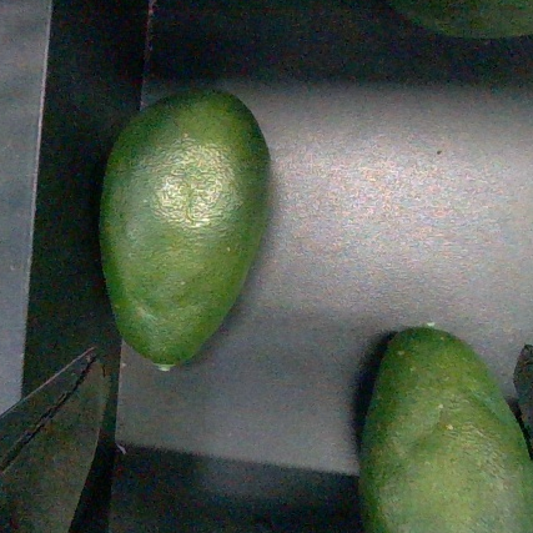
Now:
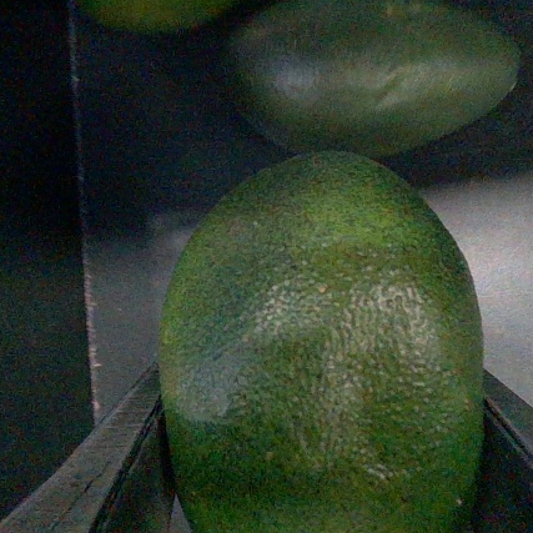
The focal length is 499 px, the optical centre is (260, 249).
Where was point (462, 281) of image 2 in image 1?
on the gripper
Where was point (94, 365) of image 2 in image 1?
hidden
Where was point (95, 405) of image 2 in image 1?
hidden
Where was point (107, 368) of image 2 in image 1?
hidden
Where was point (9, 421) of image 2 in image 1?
[66, 226]
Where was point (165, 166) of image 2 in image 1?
[244, 17]
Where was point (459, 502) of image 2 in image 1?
on the gripper
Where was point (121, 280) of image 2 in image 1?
hidden
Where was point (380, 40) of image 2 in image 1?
out of view
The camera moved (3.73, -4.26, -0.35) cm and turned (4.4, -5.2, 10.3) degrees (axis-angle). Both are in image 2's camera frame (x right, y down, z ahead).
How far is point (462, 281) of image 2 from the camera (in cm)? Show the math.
In image 1: it moves with the camera, so can't triangulate
Depth ≈ 7.6 cm
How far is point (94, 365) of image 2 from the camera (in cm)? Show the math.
In image 1: hidden, so can't triangulate
Depth ≈ 21.4 cm
